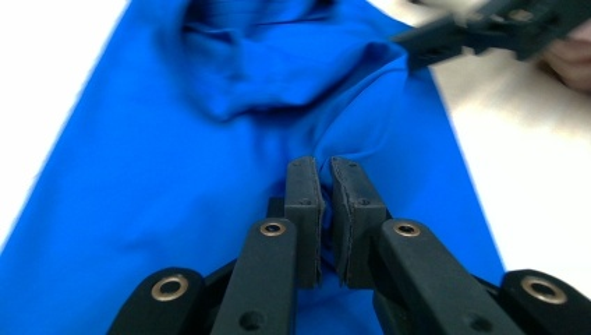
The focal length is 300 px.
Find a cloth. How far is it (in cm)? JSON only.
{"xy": [237, 87], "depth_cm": 15.6}
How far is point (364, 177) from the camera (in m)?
0.093
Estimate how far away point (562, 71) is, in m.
0.186
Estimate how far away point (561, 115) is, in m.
0.181
